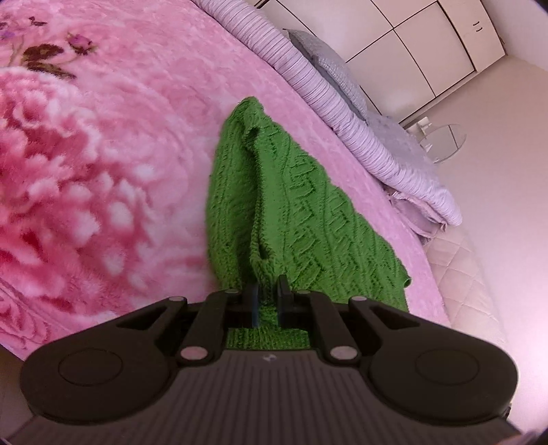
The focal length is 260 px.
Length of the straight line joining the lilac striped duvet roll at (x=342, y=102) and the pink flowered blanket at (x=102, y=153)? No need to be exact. 837 millimeters
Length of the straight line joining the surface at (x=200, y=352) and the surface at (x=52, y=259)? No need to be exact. 97 millimeters
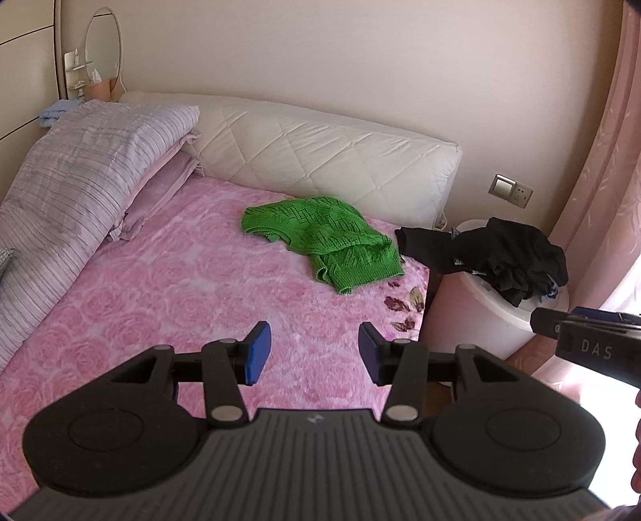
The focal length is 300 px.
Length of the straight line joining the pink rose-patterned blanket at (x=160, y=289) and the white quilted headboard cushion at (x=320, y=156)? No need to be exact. 626 millimeters
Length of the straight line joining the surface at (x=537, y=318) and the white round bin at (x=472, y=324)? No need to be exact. 662 millimeters
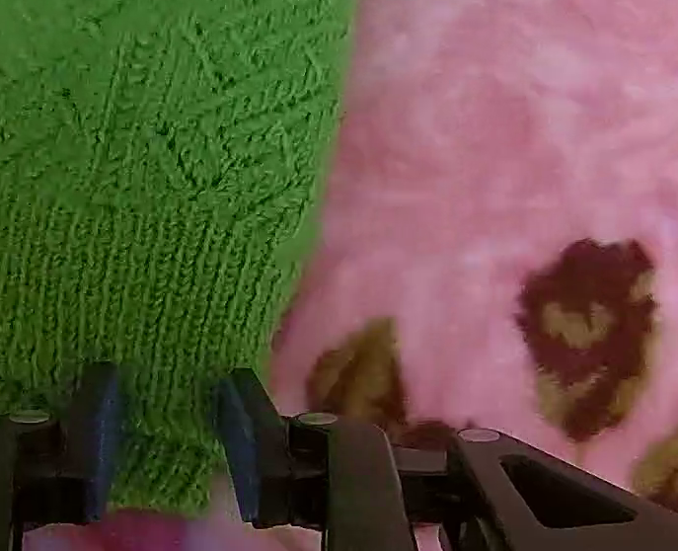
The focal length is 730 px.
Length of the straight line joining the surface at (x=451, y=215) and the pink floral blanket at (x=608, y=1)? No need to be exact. 157 millimeters
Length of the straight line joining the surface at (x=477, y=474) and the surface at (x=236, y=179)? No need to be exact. 127 millimeters
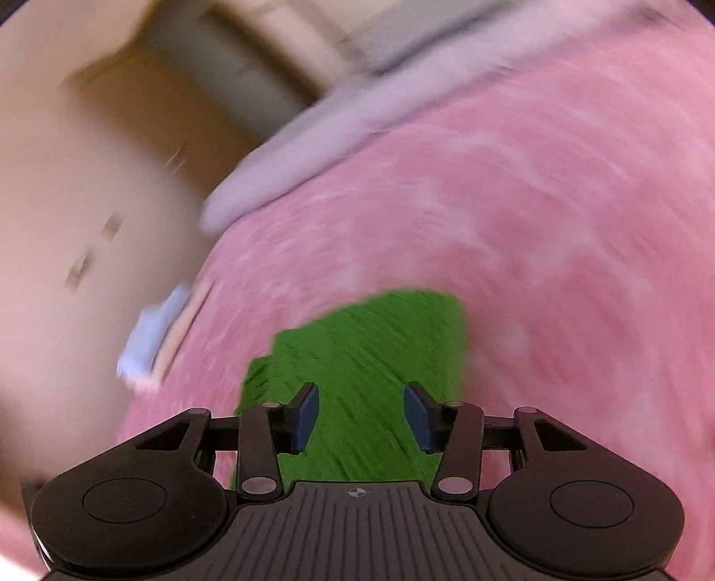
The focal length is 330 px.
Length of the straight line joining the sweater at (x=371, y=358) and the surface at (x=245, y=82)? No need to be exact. 2854 millimeters
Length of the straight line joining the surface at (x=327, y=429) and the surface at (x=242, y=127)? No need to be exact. 2178 millimeters
